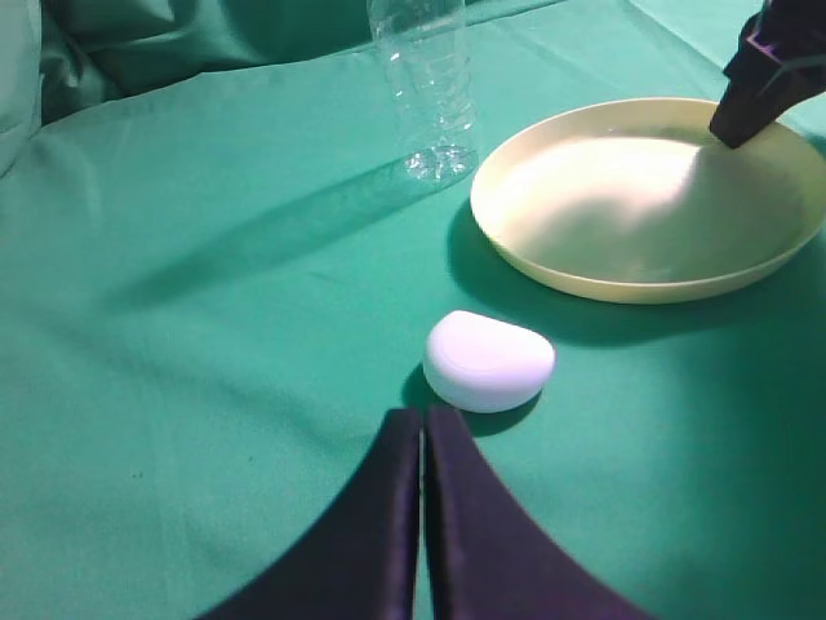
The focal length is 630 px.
(1) Determine if the end effector, advanced 18 cm along its pointing direction, would still be short of the plate at pixel (620,220). True or false?
Solution: true
(2) For the plate at pixel (620,220), what's the left/right correction for the gripper? No need to be exact.
Solution: 12 cm to the right
